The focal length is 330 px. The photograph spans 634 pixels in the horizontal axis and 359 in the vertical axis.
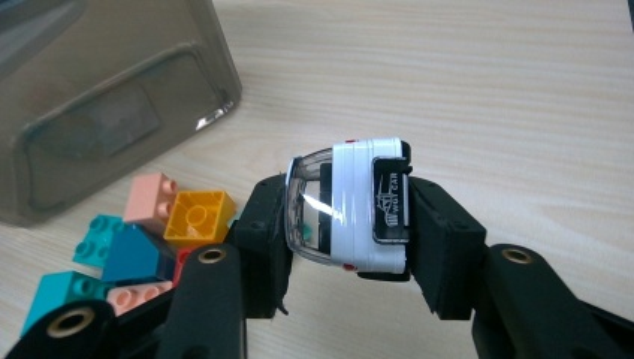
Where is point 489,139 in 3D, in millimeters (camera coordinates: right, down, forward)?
(114, -26, 212)

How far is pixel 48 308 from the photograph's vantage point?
0.550 feet

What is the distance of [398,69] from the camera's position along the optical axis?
25.9 cm

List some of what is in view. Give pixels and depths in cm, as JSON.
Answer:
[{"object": "white toy car", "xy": [352, 210], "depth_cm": 8.8}]

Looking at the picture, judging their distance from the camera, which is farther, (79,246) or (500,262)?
(79,246)

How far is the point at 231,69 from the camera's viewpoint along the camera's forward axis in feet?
0.77

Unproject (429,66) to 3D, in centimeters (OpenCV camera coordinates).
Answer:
(8.9, -8.9, 25.5)

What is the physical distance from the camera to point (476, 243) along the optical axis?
0.07 m

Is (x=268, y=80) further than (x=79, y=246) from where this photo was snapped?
Yes

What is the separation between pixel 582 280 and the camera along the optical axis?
0.16 metres

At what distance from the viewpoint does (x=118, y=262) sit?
0.574ft

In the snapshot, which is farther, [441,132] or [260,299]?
[441,132]

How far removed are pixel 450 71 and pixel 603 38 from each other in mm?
113

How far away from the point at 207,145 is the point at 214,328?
0.22 m

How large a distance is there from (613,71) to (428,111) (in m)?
0.13

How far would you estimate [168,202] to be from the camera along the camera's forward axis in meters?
0.20

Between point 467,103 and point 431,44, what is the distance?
0.232 feet

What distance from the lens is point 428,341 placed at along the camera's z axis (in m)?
0.16
